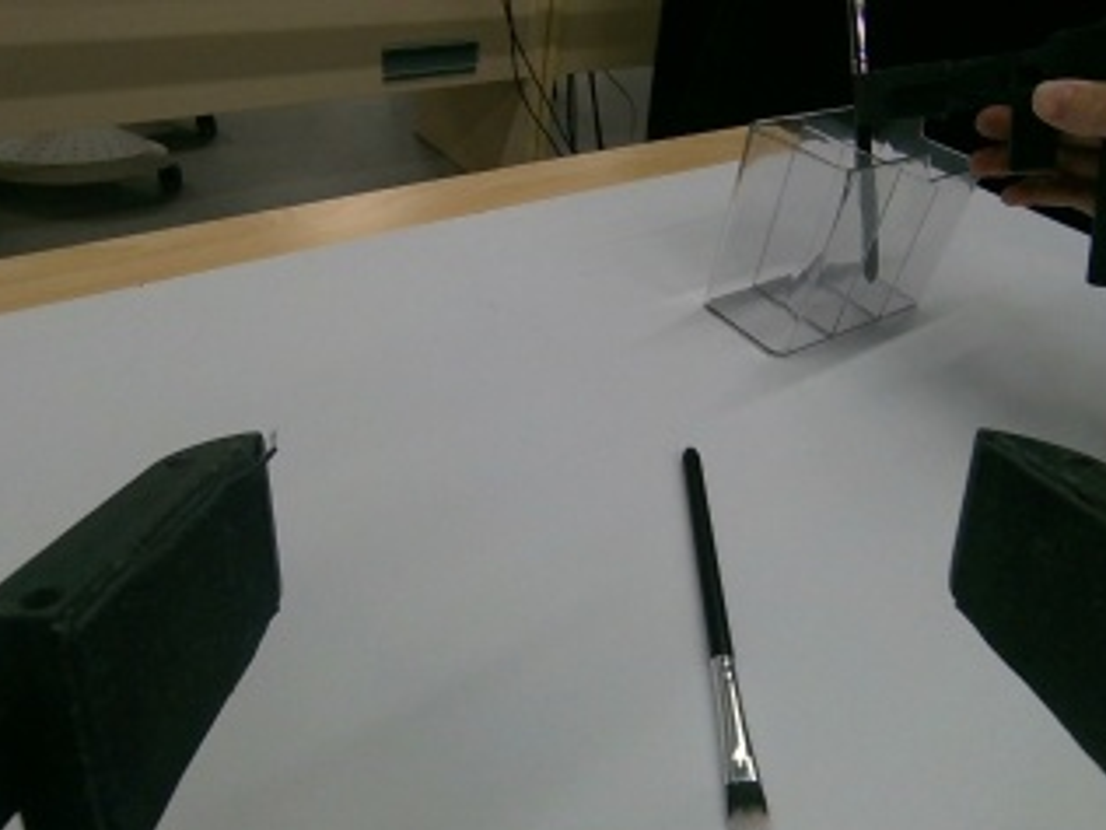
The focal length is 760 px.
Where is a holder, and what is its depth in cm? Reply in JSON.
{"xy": [848, 211], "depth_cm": 34.3}
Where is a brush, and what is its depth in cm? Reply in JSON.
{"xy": [740, 761], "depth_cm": 22.0}
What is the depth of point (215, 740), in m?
0.214
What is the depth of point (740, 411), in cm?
35.2
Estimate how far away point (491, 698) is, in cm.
23.1
